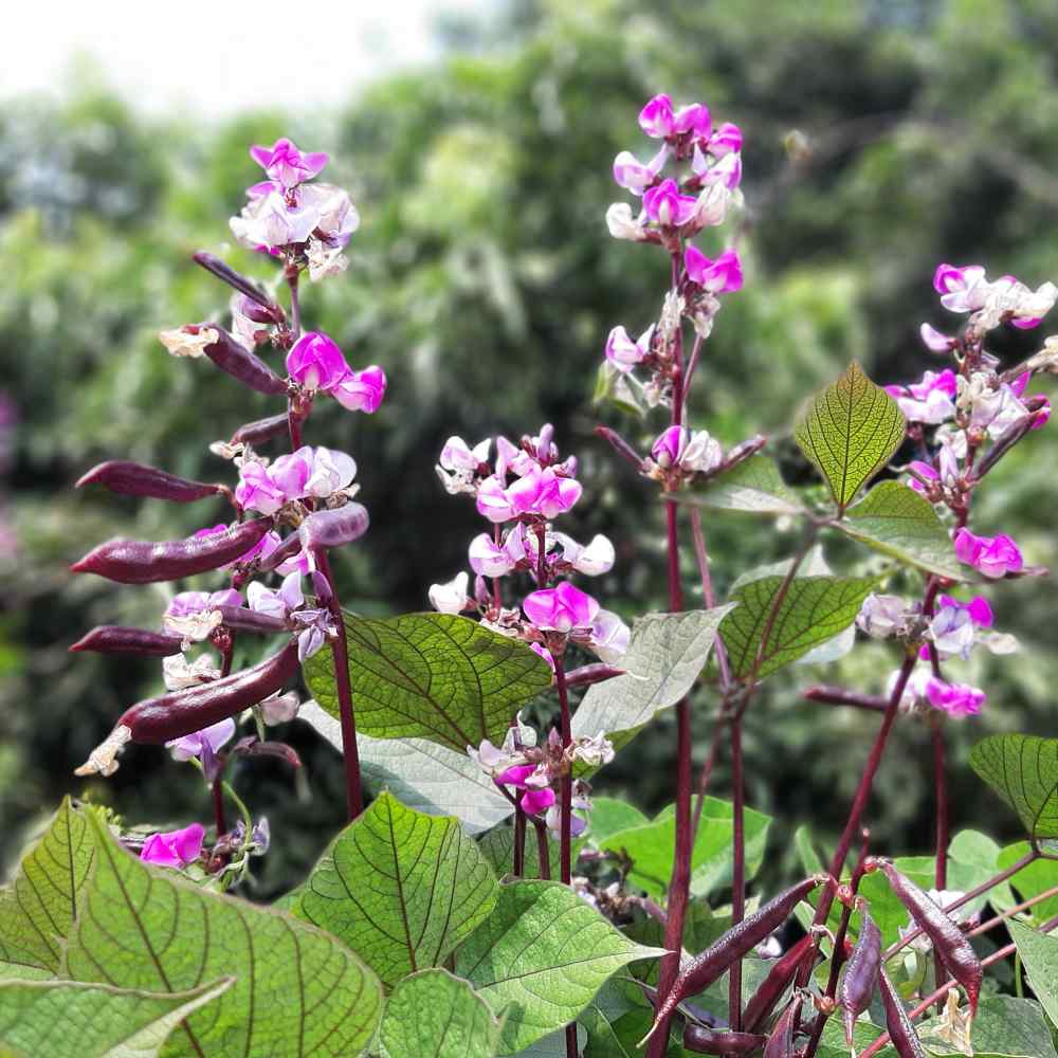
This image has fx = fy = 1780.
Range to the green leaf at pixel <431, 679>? Maybe 66.6 cm.
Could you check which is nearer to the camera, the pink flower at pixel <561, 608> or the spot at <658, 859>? The pink flower at pixel <561, 608>, it seems.
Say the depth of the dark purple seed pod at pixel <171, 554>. It's about 64.1 cm away.
